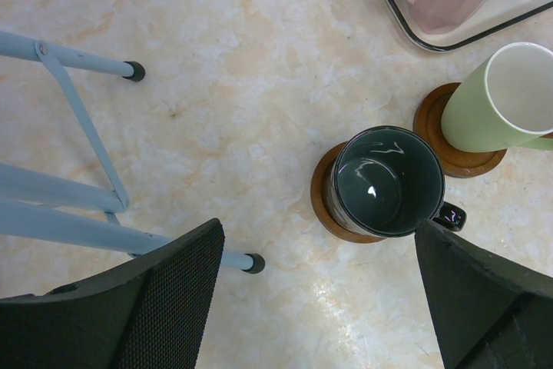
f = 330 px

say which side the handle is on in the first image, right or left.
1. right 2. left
1
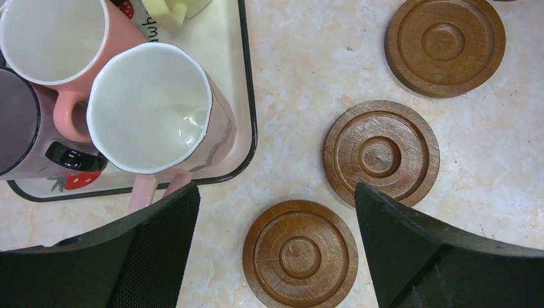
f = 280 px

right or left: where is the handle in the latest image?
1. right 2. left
2
